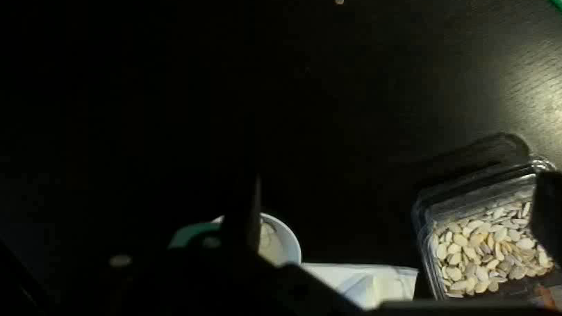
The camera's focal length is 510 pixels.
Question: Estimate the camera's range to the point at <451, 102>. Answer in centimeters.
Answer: Depth: 53.8 centimeters.

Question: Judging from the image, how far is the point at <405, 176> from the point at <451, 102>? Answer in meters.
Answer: approx 0.097 meters

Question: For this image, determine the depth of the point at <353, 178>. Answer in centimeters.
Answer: Roughly 57.5 centimeters.

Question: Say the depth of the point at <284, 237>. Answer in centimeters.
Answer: It's 55.3 centimeters away.

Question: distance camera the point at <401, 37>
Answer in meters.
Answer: About 0.508 meters.

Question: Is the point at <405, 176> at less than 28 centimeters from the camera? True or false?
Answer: false

